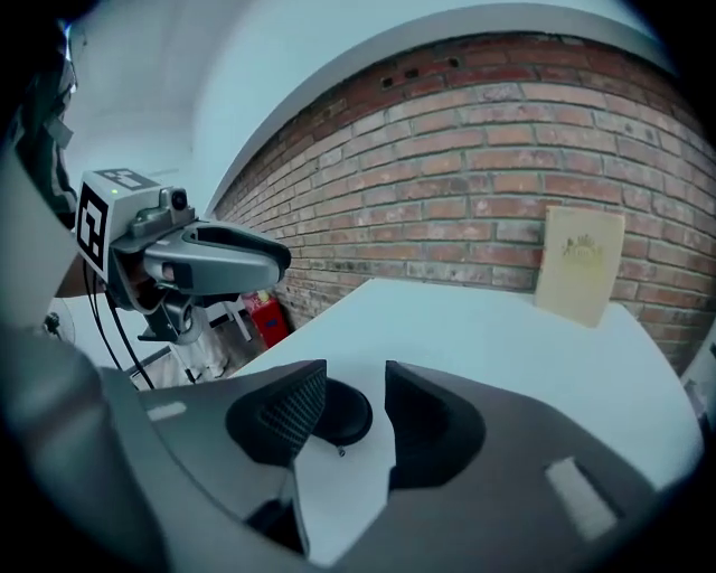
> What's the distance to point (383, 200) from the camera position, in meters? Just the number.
0.490
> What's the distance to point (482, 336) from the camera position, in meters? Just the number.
0.262
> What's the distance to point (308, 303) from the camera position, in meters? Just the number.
0.979
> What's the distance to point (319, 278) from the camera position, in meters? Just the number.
0.816
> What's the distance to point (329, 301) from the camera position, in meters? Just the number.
0.839
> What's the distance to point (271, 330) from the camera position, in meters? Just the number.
1.163
